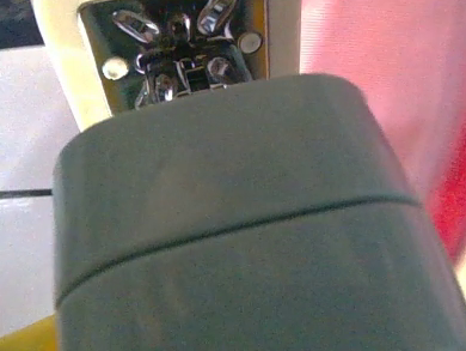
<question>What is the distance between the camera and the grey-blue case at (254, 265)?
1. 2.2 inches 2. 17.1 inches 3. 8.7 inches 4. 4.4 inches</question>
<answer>1.</answer>
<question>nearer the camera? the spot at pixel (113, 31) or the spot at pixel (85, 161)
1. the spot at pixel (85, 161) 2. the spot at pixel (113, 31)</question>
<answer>1.</answer>
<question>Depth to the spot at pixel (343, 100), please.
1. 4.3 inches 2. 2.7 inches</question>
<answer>2.</answer>
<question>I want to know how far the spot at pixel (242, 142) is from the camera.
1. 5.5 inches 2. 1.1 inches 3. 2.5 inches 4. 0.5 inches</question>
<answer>3.</answer>
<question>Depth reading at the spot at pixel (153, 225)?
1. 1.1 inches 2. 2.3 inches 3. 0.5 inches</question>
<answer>2.</answer>
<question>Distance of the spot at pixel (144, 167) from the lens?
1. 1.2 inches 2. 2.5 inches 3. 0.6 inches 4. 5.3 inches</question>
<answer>2.</answer>
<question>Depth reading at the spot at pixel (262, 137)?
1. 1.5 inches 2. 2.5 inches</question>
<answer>2.</answer>
